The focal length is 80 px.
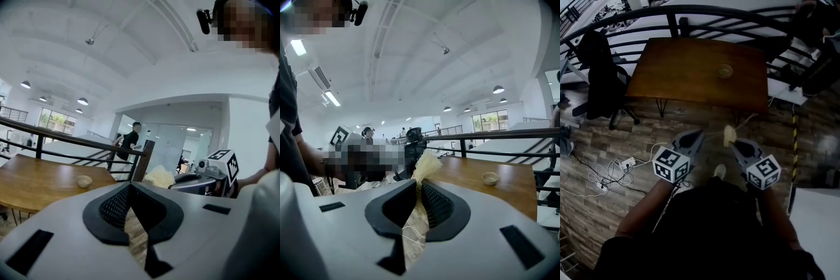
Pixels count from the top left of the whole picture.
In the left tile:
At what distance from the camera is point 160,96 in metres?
1.661

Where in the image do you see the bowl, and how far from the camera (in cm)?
(84, 181), 51.0 cm

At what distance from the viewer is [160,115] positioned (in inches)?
141.46

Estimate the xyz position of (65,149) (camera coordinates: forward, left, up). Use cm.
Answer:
(171.0, 201.9, -27.9)

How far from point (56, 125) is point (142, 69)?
7.081 meters

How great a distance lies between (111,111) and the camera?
346.0 cm

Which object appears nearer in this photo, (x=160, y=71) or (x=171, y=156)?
(x=160, y=71)

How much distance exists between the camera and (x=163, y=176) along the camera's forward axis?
0.544ft

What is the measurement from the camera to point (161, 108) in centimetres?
308.5

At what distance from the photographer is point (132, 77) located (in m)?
2.730

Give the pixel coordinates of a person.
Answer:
(132,139)

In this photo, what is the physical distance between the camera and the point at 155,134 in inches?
159.94

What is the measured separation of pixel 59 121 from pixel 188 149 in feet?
33.358

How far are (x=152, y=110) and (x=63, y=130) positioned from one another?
6.794 meters

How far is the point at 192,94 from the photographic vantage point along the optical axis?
1.195m

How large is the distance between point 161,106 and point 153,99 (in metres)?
1.396

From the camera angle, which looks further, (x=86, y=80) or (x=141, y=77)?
(x=86, y=80)

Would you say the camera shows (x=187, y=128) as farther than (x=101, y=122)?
No

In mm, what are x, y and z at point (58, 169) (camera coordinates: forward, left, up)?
(500, 715, -265)
